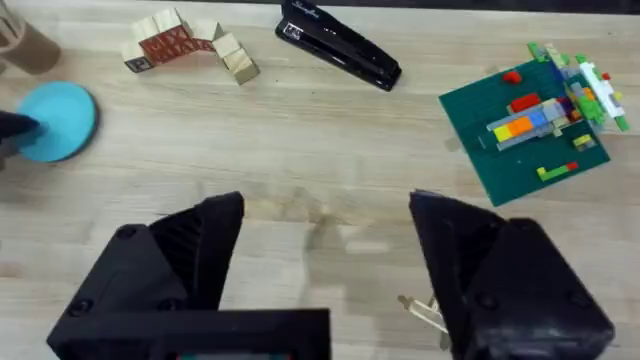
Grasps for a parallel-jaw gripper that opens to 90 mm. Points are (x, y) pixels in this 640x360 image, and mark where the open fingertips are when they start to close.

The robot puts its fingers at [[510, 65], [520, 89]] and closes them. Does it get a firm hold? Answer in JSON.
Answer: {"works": true}

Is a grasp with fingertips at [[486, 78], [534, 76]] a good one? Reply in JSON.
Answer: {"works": true}

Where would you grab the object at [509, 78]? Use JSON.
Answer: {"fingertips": [[497, 68], [525, 89]]}

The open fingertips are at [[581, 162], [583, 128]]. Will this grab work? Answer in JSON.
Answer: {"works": true}

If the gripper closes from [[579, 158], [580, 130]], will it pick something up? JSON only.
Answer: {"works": true}

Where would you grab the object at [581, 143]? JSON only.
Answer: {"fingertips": [[579, 159], [583, 131]]}

